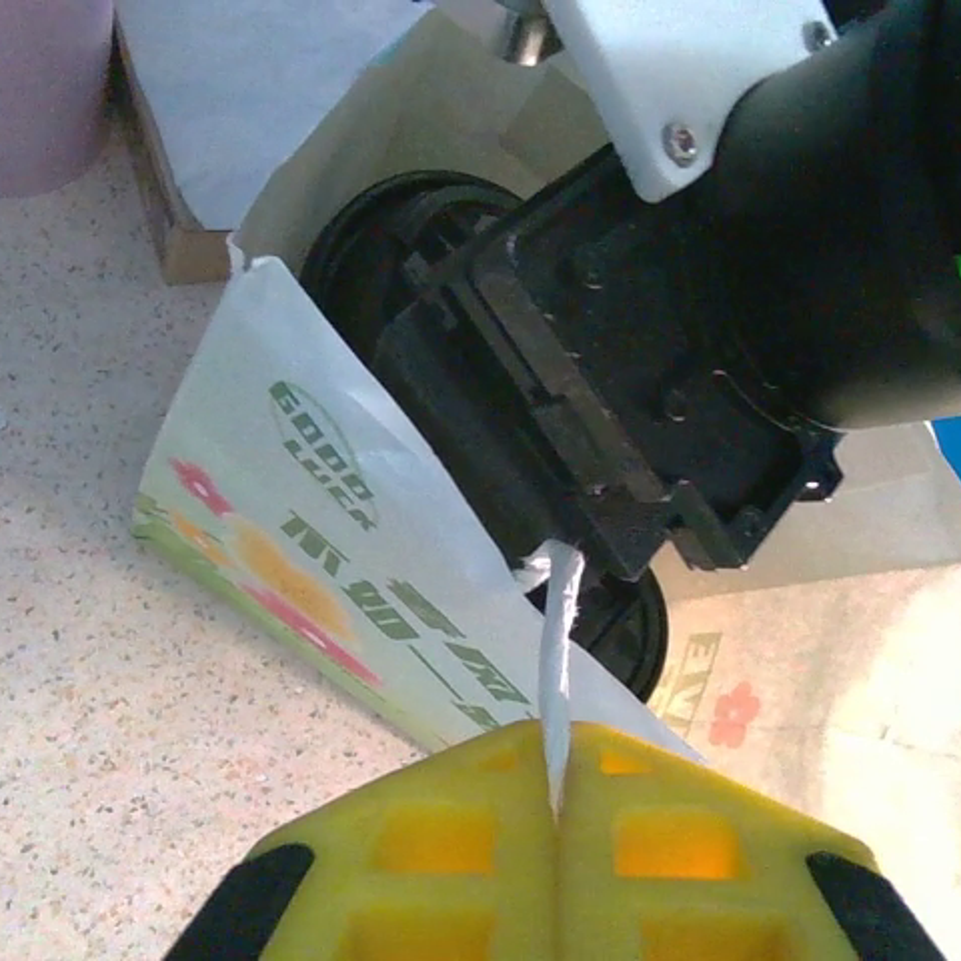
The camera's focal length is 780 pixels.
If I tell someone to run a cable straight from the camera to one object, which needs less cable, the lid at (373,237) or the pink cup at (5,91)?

the lid

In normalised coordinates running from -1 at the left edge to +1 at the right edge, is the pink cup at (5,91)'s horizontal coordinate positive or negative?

negative

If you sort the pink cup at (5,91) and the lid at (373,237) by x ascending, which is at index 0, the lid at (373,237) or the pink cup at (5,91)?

the pink cup

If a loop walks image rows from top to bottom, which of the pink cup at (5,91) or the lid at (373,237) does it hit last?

the lid

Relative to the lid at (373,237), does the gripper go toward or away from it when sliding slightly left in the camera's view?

toward

